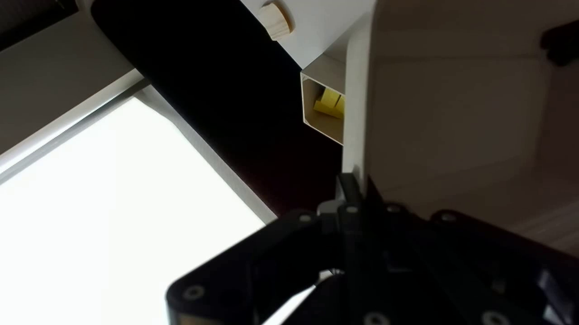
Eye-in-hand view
<question>how far point (520,15) from point (59,27)
I need it in cm.</question>
<answer>130 cm</answer>
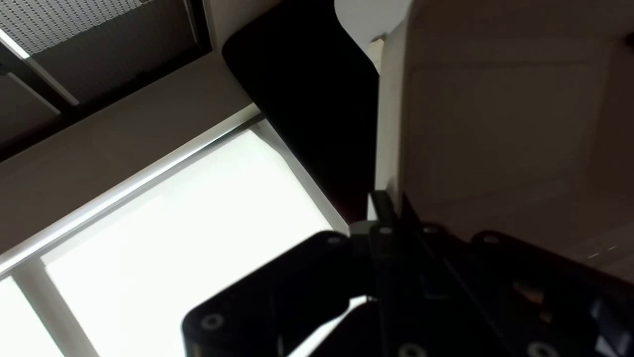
<question>how far point (209,174) from point (452,270)
I need it in cm.</question>
<answer>125 cm</answer>
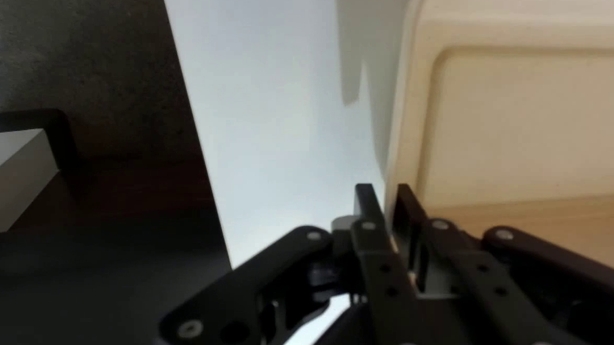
<question>how far point (579,277) from point (402,285)
I need it in cm.</question>
<answer>5 cm</answer>
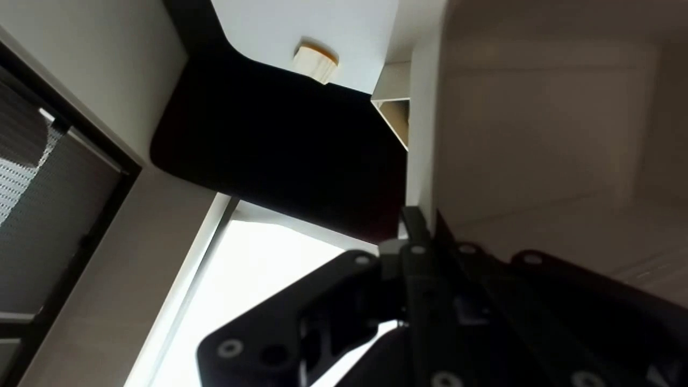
<question>how far point (640,207) from point (380,216)
I need it in cm.</question>
<answer>87 cm</answer>
